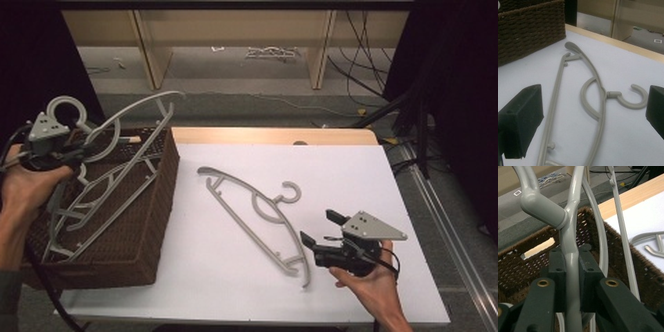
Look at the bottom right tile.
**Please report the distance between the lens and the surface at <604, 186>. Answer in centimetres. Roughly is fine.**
Around 175 centimetres

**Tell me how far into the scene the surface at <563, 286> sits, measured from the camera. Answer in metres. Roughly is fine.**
Around 0.08 metres

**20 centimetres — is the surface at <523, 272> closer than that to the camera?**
No

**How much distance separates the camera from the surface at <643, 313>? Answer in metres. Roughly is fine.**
Around 0.06 metres

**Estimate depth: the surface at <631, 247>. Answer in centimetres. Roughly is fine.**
Around 24 centimetres

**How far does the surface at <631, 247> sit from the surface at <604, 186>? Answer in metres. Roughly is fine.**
Around 1.67 metres

